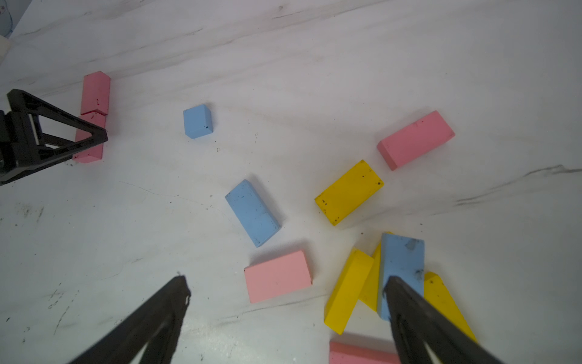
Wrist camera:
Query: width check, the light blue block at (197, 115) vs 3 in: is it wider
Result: No.
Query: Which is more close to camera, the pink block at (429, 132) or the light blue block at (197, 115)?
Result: The pink block is closest.
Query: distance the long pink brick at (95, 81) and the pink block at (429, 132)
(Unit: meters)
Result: Just about 0.423 m.
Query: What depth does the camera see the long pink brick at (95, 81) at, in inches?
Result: About 11.3 in.
